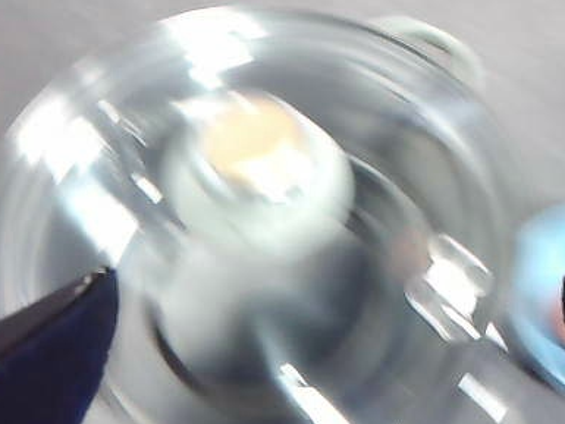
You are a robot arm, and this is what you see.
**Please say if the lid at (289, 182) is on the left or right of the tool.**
left

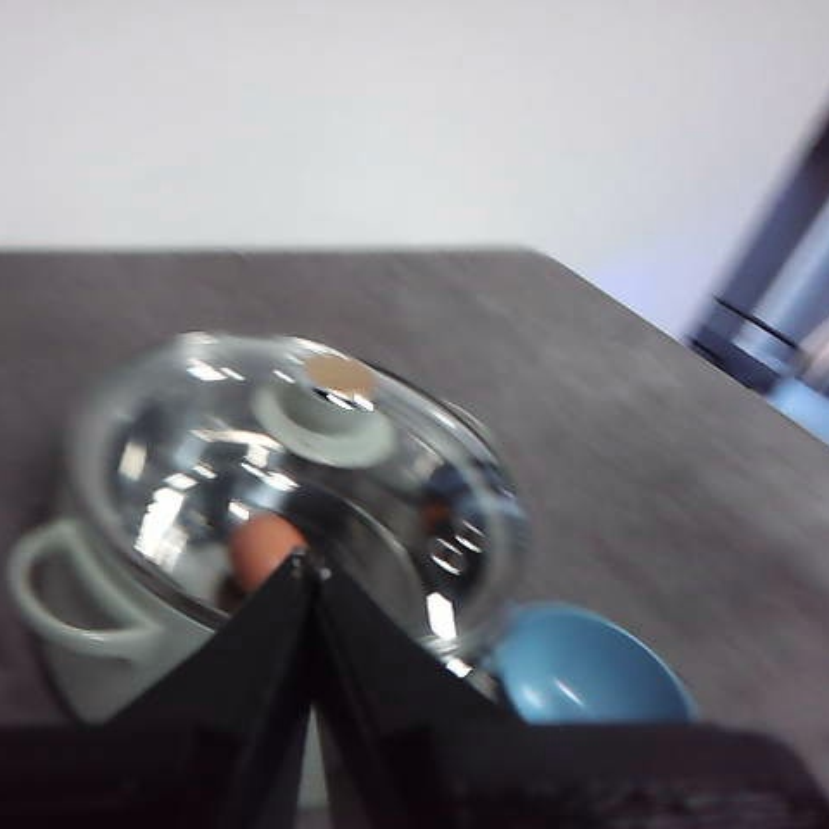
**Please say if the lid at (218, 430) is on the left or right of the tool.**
left

